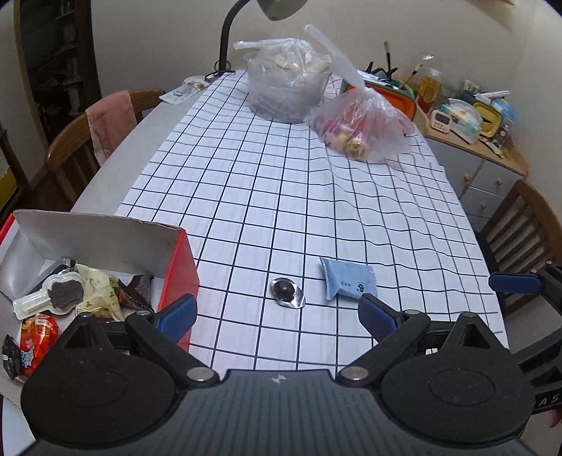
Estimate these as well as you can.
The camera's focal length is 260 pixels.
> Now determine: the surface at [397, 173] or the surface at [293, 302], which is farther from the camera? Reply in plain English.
Of the surface at [397, 173] and the surface at [293, 302], the more distant from the viewpoint is the surface at [397, 173].
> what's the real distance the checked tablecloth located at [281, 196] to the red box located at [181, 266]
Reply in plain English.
The real-world distance between the checked tablecloth located at [281, 196] and the red box located at [181, 266] is approximately 9.6 inches.
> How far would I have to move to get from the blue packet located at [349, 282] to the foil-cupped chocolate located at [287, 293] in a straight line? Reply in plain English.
Measured in 3D, the distance from the blue packet located at [349, 282] to the foil-cupped chocolate located at [287, 293] is 3.2 inches.
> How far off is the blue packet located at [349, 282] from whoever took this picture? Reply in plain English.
The blue packet located at [349, 282] has a depth from the camera of 12.7 inches.
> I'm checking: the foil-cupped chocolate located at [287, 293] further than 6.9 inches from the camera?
yep
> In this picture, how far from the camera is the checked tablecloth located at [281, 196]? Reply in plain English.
From the lens, the checked tablecloth located at [281, 196] is about 17.3 inches away.
